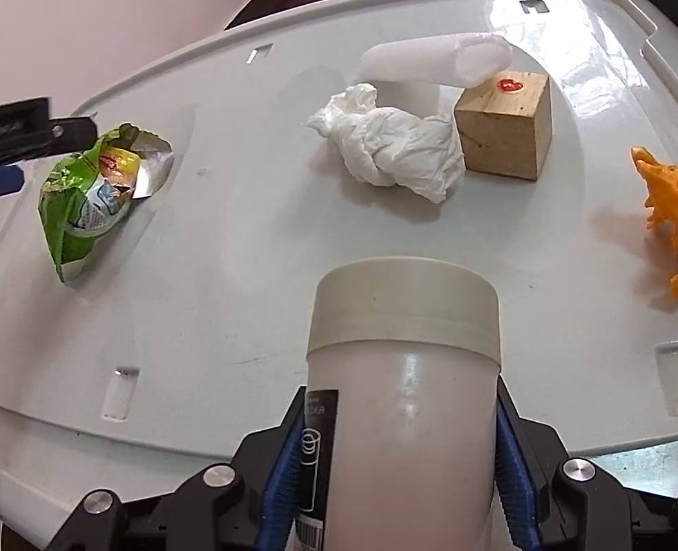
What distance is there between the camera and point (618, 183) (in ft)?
0.501

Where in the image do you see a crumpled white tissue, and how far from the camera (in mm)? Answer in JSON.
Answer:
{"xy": [397, 143], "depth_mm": 168}

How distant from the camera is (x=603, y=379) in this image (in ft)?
0.374

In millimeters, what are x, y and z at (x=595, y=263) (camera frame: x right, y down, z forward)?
(95, -5, 137)

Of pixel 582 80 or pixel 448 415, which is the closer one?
pixel 448 415

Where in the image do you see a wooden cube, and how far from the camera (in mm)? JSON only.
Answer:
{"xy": [507, 126], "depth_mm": 153}

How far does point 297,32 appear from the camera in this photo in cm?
33.4

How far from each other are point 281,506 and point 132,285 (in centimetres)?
17.5

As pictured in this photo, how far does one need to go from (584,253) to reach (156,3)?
4.048ft

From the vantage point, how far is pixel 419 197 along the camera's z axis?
0.184 m

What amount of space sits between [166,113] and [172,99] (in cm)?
2.3

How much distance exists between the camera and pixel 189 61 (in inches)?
15.17

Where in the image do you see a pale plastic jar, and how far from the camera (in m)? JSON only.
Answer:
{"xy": [404, 433], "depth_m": 0.081}

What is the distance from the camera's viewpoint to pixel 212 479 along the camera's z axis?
76mm

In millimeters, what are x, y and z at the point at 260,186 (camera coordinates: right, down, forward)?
(-43, -47, 222)

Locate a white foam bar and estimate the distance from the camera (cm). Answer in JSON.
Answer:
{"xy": [431, 63], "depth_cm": 16.4}

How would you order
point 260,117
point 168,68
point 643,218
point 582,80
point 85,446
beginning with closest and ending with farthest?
point 643,218 → point 85,446 → point 582,80 → point 260,117 → point 168,68

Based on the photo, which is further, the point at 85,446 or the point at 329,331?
the point at 85,446

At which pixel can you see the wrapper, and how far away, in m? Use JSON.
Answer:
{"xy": [97, 205], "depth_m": 0.228}

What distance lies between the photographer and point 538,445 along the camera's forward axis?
8.1cm

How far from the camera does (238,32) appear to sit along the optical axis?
1.202ft

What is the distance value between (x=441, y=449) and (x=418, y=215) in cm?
11.7
